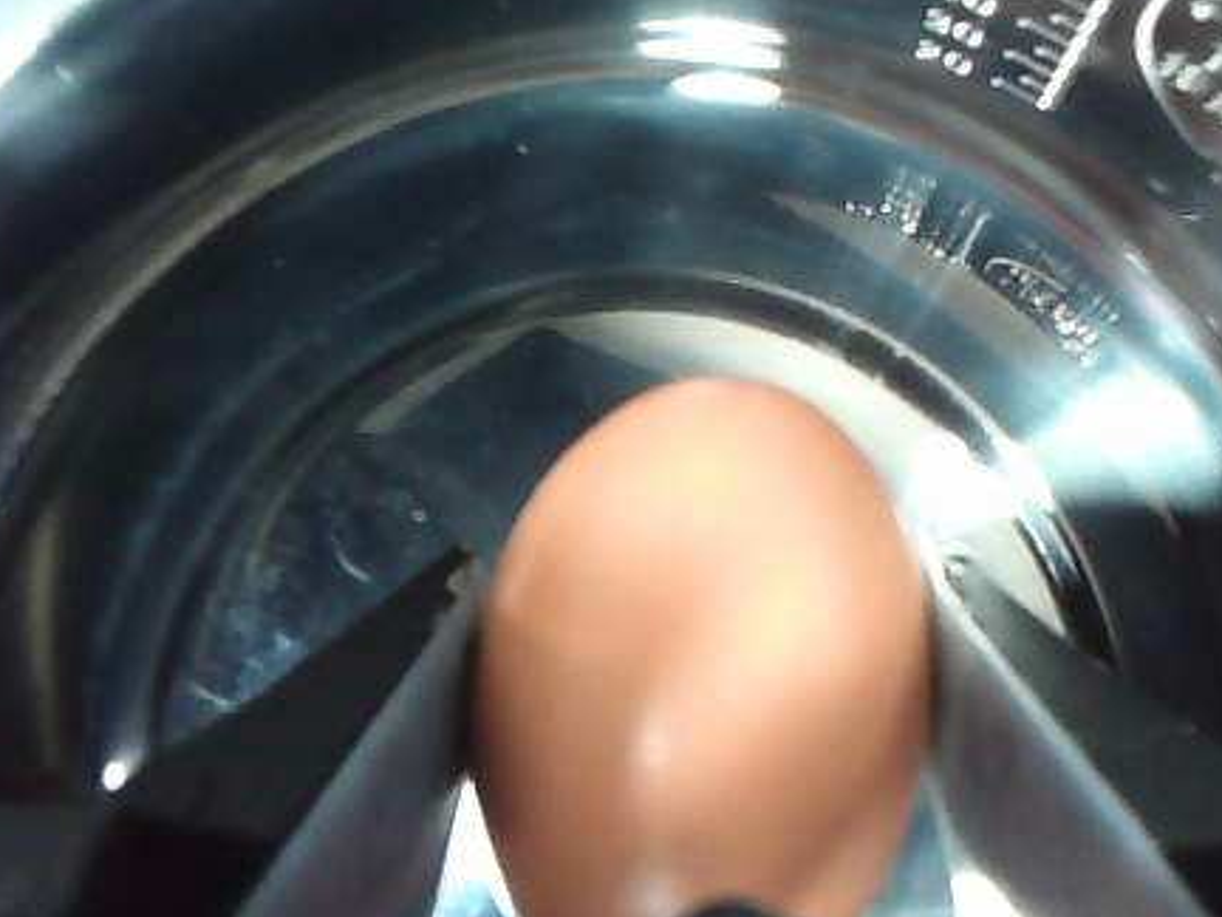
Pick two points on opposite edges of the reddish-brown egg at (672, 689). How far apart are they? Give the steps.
True span ≈ 4.2 cm
Opposite edges: (479, 748), (928, 612)
Apparent span = sqrt((928 - 479)^2 + (748 - 612)^2) = 469 px
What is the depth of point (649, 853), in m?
0.096
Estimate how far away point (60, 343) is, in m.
0.136
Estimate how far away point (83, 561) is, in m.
0.150
